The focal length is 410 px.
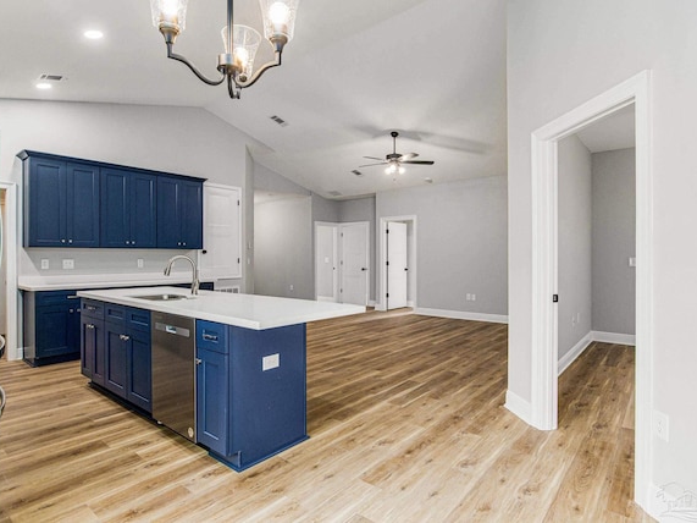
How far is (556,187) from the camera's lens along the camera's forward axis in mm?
2865

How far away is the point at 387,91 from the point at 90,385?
446cm

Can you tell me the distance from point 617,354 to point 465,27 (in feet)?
13.2

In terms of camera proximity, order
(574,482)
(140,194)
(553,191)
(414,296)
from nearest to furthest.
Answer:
(574,482) → (553,191) → (140,194) → (414,296)

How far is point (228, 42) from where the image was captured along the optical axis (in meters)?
2.30

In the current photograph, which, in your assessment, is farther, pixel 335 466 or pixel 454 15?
pixel 454 15

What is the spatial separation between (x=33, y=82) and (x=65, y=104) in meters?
0.78

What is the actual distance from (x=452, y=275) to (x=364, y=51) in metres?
4.73

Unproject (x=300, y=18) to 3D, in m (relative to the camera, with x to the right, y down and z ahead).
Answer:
(-0.42, -2.14, 3.62)

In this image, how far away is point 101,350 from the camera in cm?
330

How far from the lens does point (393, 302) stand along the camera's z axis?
911 centimetres

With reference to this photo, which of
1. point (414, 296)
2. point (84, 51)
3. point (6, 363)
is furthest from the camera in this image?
point (414, 296)

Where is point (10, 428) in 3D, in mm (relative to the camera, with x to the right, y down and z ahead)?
(-2298, 1132, 2709)

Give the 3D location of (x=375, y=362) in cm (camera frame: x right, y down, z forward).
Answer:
(29, 112, 459)

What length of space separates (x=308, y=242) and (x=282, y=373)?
6.97 metres

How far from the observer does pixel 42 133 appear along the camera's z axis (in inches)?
185

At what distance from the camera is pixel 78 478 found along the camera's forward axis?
211 cm

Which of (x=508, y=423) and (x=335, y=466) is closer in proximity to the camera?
(x=335, y=466)

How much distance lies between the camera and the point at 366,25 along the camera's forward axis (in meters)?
3.83

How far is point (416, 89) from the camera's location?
16.1 feet

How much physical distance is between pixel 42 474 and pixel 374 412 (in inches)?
81.3

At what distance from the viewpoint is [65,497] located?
194cm

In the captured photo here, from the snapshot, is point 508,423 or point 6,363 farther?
point 6,363
